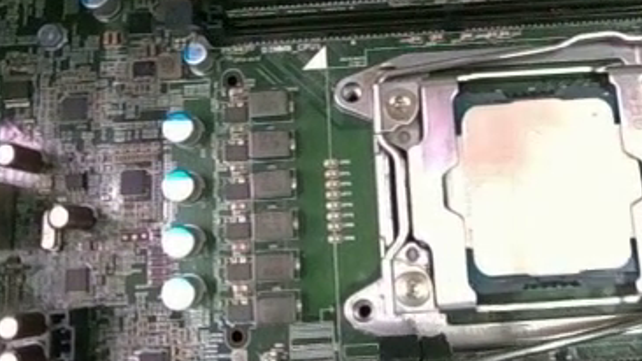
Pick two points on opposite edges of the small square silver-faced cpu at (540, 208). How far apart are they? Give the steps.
Physical size ≈ 7.2 cm
Opposite edges: (525, 49), (552, 330)
Size in the image = sqrt((552 - 525)^2 + (330 - 49)^2) = 282 px
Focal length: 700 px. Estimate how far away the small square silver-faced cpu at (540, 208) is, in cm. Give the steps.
Distance from the camera = focal length * physical size / size in the image = 700 * 7.2 / 282 = 17.9 cm
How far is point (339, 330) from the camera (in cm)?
17.3
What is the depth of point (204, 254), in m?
0.178
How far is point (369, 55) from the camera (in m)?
0.189
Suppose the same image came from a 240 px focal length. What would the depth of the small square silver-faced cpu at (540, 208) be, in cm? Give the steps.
Distance from the camera = focal length * physical size / size in the image = 240 * 7.2 / 282 = 6.1 cm
